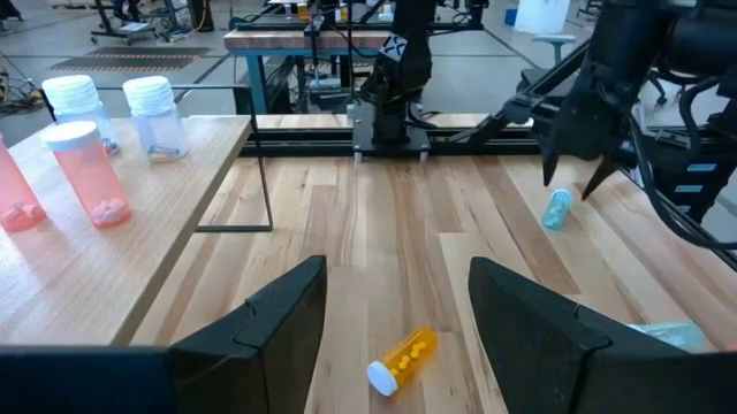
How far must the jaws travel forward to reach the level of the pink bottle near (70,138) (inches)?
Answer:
4.4 in
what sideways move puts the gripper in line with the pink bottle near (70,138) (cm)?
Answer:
18.0 cm to the left
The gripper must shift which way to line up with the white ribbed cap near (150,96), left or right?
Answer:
left
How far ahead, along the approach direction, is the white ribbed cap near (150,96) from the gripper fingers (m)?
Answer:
0.203 m
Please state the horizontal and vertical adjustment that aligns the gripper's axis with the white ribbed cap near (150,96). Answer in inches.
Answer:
7.2 in to the left, 1.6 in up
